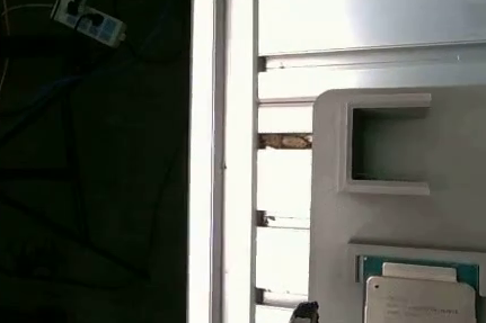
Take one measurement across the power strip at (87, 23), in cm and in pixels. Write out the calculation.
Actual size: about 7.3 cm
Opposite edges: (83, 34), (95, 9)
Size in the image = sqrt((95 - 83)^2 + (34 - 9)^2) = 28 px
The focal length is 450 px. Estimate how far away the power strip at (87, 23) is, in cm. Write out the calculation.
Depth = focal length * actual size / size in the image = 450 * 7.3 / 28 = 117.3 cm
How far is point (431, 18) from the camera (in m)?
0.191
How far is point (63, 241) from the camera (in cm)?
117.6
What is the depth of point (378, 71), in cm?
19.9
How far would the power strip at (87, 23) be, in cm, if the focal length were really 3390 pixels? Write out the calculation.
Depth = focal length * actual size / size in the image = 3390 * 7.3 / 28 = 883.8 cm
